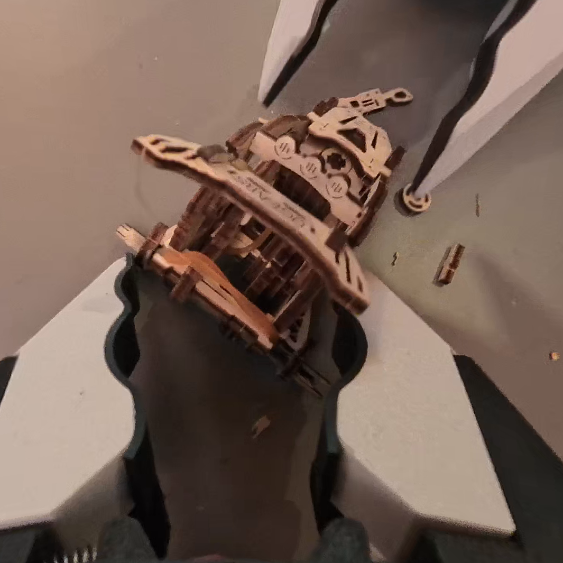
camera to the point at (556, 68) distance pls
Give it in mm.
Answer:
140 millimetres.
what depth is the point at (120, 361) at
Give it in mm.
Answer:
95 millimetres.
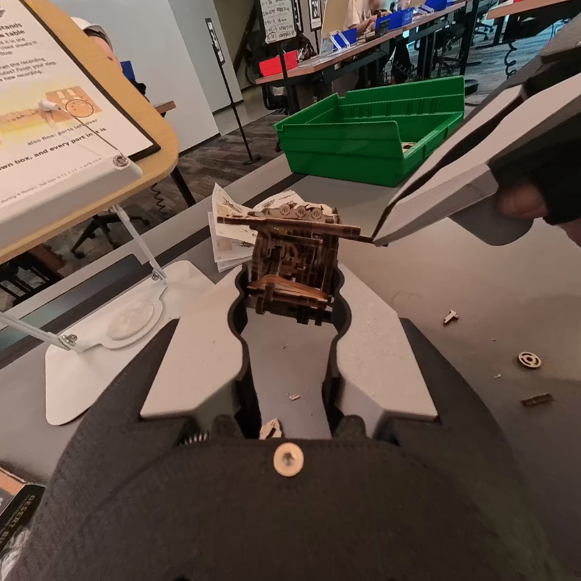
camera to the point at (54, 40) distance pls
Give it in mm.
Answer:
245 millimetres.
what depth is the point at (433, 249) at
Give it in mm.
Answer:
297 millimetres.
